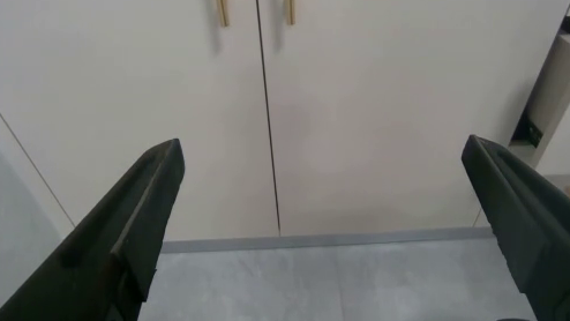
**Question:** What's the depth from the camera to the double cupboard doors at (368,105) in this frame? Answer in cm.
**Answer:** 59.1cm or so.

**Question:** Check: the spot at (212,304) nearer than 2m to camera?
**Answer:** Yes

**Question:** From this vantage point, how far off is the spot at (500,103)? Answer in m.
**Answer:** I'd say 0.587m.

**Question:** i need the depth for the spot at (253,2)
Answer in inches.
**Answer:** I'd estimate 19.3in.

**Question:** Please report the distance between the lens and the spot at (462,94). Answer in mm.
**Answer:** Estimated at 576mm.

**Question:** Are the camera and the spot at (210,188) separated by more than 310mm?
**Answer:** Yes

